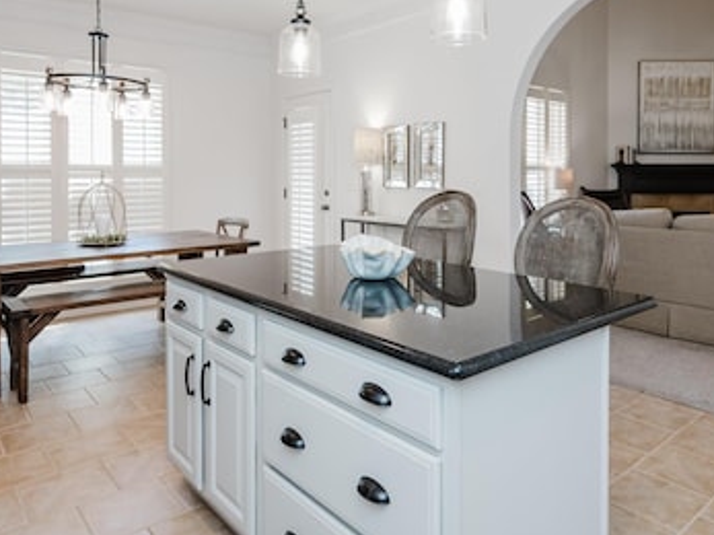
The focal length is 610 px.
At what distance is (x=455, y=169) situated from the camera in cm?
454

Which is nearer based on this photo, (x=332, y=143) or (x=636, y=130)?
(x=332, y=143)

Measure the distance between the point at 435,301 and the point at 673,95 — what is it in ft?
23.1

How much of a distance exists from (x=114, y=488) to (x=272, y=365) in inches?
48.7

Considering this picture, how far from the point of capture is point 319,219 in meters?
6.19

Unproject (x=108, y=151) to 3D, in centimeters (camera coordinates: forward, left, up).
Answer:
(560, 225, 107)

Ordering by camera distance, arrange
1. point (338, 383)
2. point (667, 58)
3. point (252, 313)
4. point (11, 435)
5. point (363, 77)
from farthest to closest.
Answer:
point (667, 58) > point (363, 77) > point (11, 435) > point (252, 313) > point (338, 383)

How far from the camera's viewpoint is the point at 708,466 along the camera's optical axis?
267 centimetres

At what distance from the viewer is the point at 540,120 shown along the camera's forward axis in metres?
6.64

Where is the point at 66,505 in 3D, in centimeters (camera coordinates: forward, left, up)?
(250, 112, -91)

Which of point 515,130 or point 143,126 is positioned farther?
point 143,126

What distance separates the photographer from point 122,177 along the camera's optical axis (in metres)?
5.70

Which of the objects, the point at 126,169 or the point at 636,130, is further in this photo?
the point at 636,130

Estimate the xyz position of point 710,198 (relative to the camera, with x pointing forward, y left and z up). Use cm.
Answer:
(722, -430, 85)

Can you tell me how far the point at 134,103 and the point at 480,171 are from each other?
2.44 m

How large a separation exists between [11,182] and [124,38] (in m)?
1.64

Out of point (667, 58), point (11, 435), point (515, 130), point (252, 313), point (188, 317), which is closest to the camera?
point (252, 313)

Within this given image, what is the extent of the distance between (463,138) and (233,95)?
297 cm

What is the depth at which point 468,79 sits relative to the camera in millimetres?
4393

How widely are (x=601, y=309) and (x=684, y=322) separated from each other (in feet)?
10.8

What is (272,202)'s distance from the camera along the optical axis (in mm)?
6830

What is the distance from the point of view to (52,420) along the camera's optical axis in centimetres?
332

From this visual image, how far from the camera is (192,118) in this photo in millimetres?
6122
